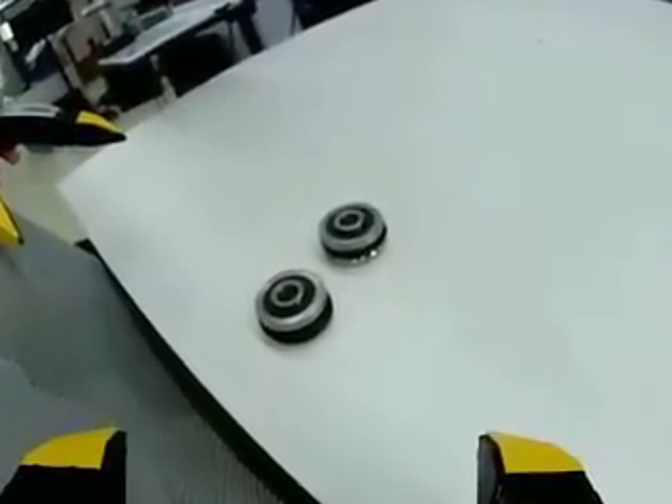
Input: How wide does the hand have to open to take the small metal wheel at x=290, y=304?
(A) 75 mm
(B) 42 mm
Output: (B)
Input: Work out how far the small metal wheel at x=290, y=304 is from the camera's viewpoint.
(A) 106 mm
(B) 219 mm
Output: (B)
